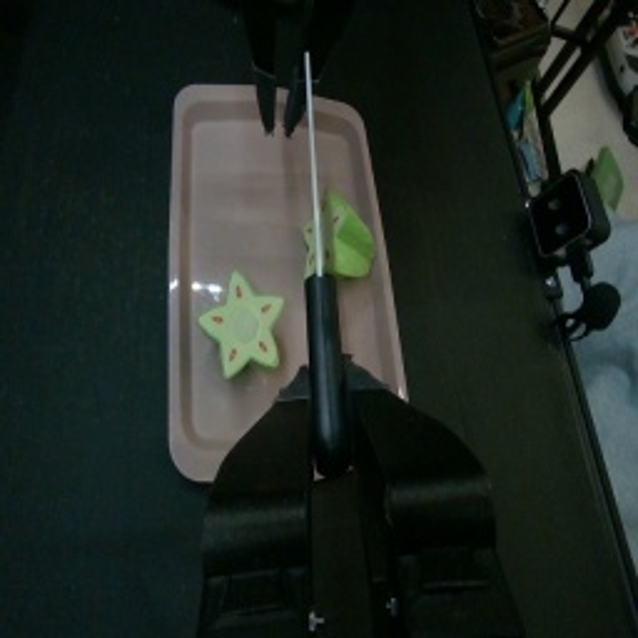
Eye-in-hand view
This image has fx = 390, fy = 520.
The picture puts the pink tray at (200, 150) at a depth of 28.3 centimeters.
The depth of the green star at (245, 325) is 22.4 centimeters.
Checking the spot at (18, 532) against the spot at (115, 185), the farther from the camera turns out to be the spot at (115, 185).
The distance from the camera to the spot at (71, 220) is 25.1 centimeters.
